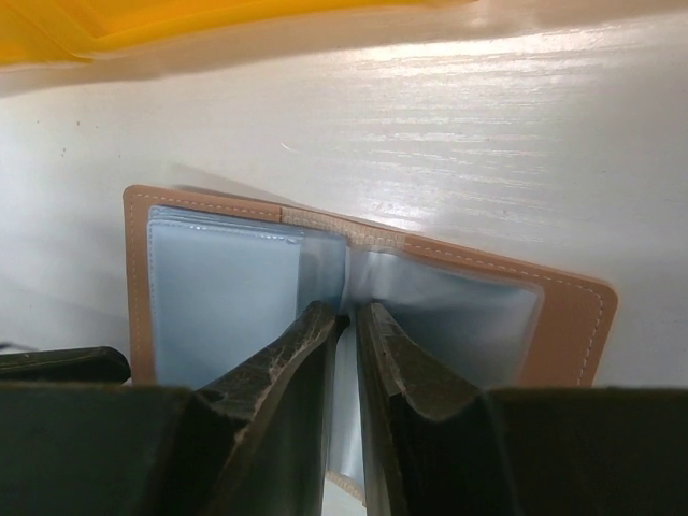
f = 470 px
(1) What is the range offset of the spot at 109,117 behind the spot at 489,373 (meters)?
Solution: 0.050m
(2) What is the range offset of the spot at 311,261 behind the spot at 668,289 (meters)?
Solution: 0.034m
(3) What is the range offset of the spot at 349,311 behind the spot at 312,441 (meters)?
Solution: 0.048m
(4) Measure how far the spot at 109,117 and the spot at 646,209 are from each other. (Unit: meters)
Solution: 0.188m
